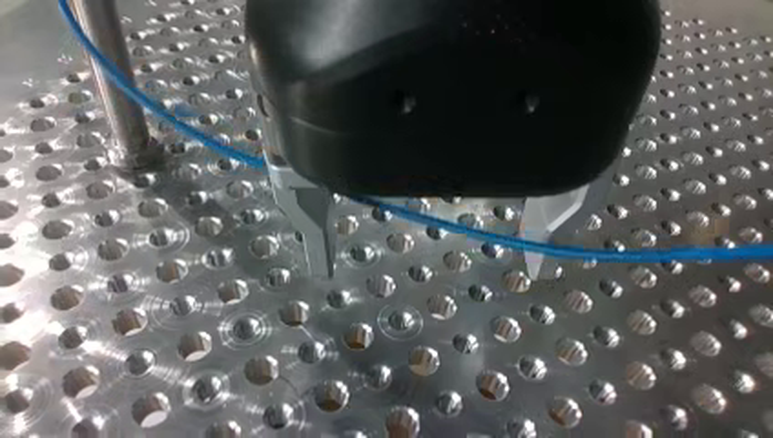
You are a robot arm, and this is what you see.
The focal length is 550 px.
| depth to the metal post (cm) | 19.1 |
